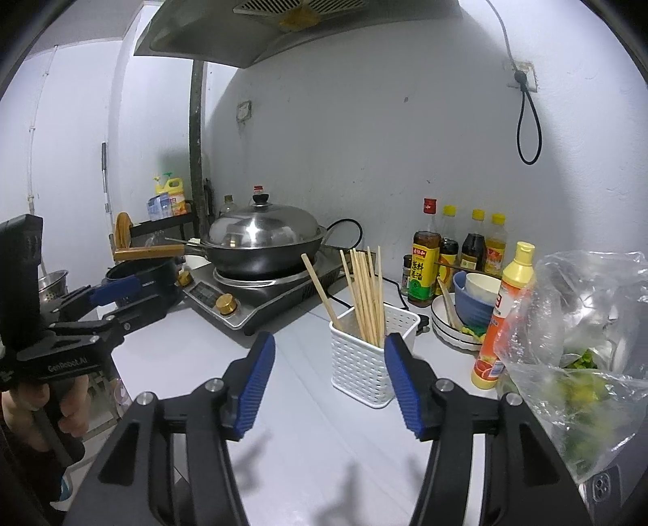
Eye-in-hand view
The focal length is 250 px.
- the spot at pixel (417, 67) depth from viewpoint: 48 centimeters
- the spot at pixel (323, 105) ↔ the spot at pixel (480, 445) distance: 92 centimeters
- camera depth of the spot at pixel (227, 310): 44 centimeters
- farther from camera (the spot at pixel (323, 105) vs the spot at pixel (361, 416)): the spot at pixel (323, 105)
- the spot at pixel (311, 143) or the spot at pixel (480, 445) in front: the spot at pixel (480, 445)
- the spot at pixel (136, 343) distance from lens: 43 centimeters
